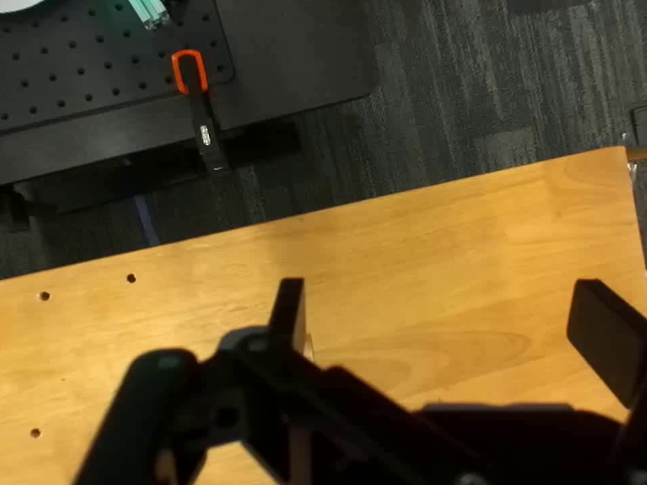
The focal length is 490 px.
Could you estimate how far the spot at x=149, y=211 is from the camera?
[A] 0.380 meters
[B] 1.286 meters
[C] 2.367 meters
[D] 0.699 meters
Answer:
B
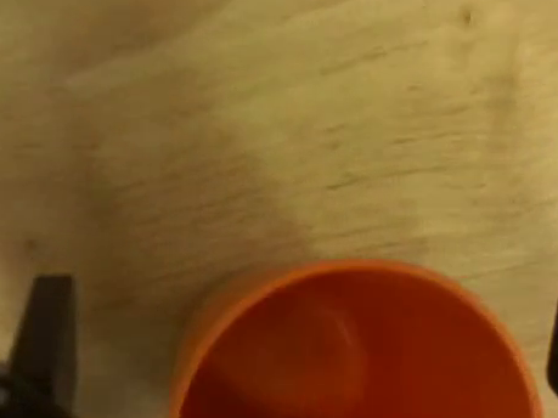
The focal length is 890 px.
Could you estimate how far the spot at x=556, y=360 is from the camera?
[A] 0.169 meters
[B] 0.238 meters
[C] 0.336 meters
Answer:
A
